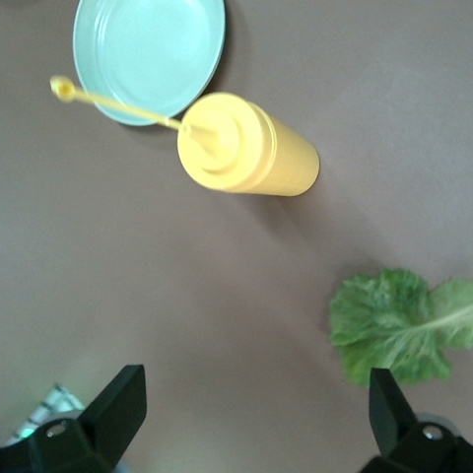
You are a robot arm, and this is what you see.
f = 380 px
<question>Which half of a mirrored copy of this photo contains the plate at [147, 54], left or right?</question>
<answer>Right.</answer>
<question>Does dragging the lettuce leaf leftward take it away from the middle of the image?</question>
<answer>No.</answer>
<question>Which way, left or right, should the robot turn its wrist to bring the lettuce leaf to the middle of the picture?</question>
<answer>Right.</answer>
